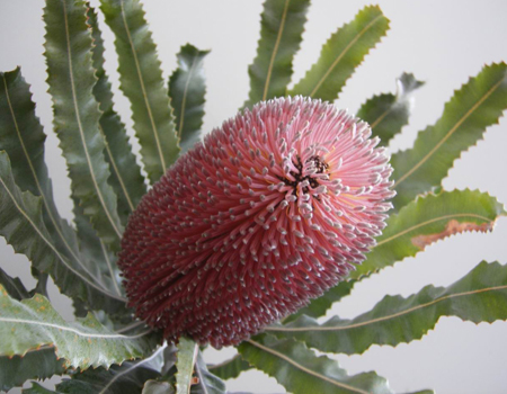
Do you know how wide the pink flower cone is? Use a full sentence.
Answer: The true width of the pink flower cone is 6.6 cm.
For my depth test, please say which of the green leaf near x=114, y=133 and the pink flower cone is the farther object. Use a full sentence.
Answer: Seen from the camera, of the green leaf near x=114, y=133 and the pink flower cone the further one is the green leaf.
